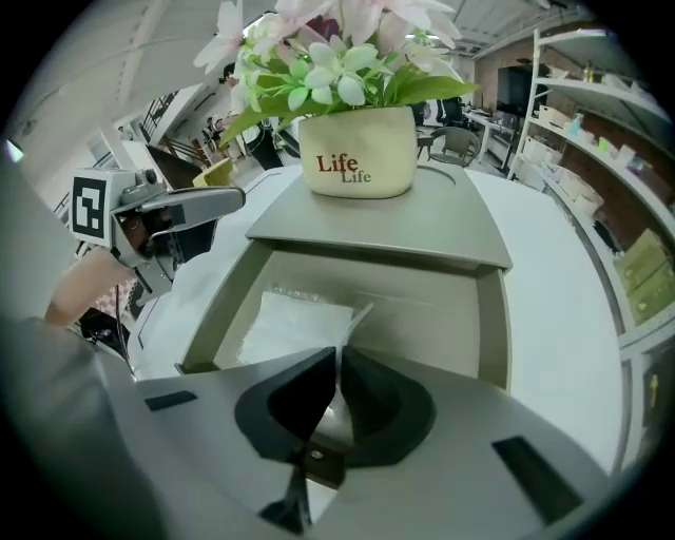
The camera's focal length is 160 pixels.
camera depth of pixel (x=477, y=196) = 5.2 inches
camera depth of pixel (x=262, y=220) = 6.4 inches
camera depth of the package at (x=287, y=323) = 5.3 inches
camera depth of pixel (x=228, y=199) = 5.2 inches
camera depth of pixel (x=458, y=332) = 4.3 inches
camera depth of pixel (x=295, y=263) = 6.9 inches
